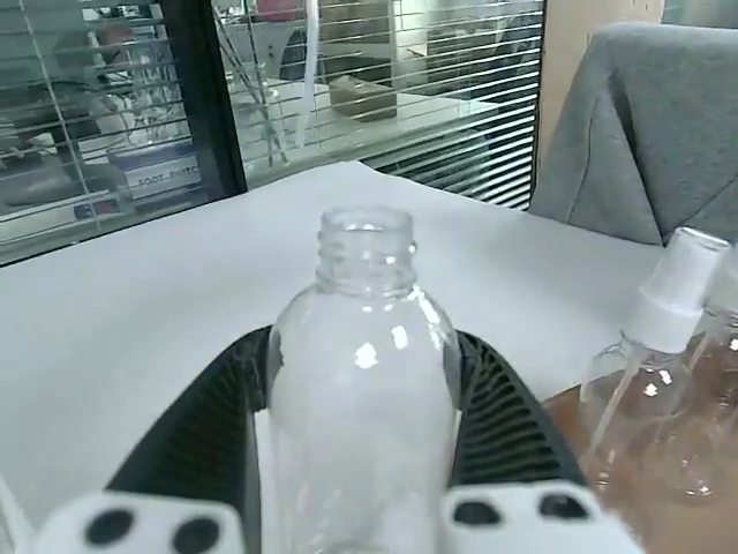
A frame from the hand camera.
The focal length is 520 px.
* **the point at (x=539, y=451) observed depth:** 9.1 centimetres.
* **the point at (x=163, y=73) distance from lens:** 82.0 centimetres.
* **the point at (x=705, y=89) → the point at (x=633, y=163) length:** 8.9 centimetres.
* **distance camera to the point at (x=676, y=137):** 46.1 centimetres.
* **range offset the point at (x=633, y=163) behind the point at (x=705, y=89):** 7.2 centimetres.
* **the point at (x=107, y=29) distance to camera:** 76.5 centimetres.
* **the point at (x=8, y=170) / the point at (x=539, y=451) distance:** 89.8 centimetres.
* **spatial distance the point at (x=107, y=29) to the point at (x=676, y=137):** 76.8 centimetres.
